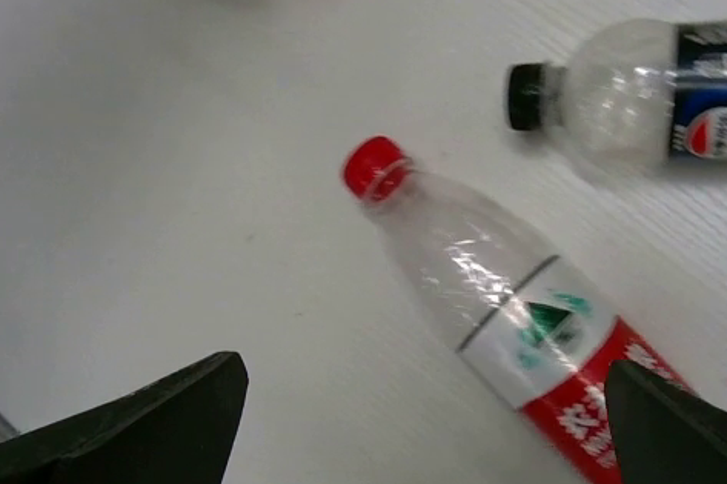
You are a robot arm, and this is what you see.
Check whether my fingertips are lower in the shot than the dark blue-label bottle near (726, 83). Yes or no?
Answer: Yes.
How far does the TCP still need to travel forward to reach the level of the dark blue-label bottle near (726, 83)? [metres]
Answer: ~0.134 metres.
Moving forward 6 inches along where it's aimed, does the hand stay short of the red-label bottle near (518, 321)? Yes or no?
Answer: No.
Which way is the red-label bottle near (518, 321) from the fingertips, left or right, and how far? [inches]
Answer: 1.4 inches to the right.
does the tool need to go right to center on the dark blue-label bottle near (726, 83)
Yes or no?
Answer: Yes.
